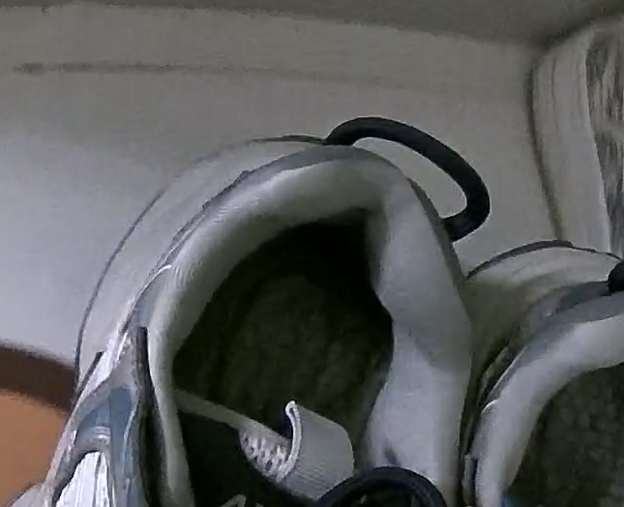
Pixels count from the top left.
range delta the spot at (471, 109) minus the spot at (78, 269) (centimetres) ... 7.5
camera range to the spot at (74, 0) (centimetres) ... 31.5
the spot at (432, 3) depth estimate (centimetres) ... 34.8
